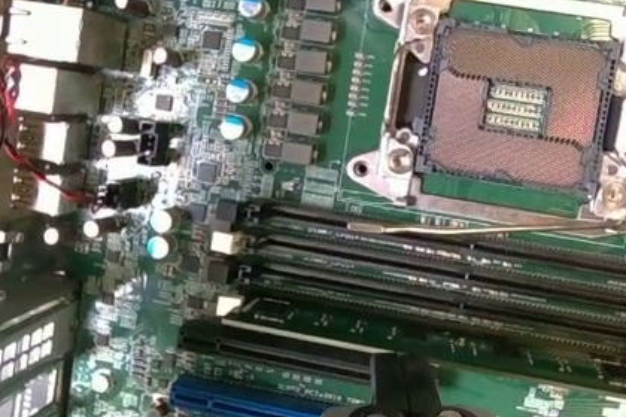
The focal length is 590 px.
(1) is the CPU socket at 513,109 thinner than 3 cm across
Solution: No.
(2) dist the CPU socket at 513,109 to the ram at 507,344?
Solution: ~7.8 cm
